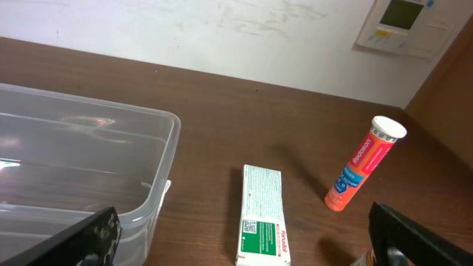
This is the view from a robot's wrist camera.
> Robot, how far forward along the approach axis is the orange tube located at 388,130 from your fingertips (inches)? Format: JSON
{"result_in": 6.0}
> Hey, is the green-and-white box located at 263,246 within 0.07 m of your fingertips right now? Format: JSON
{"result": false}
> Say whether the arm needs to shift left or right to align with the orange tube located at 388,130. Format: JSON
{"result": "right"}
